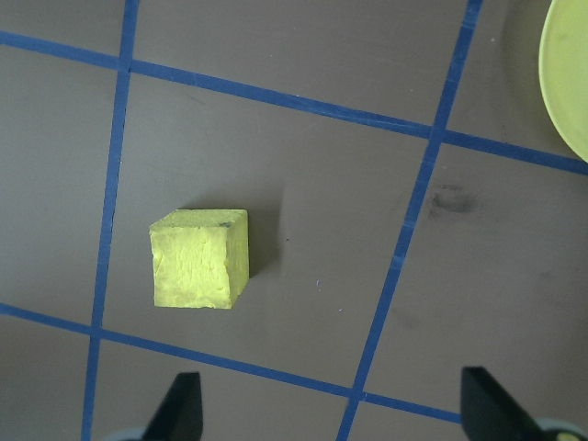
Which thirds line could the cube at (198,245) reach without crossing the centre of the frame: right or left? left
Turned upside down by a half turn, would the image show the yellow plate at (564,39) in its right half? no
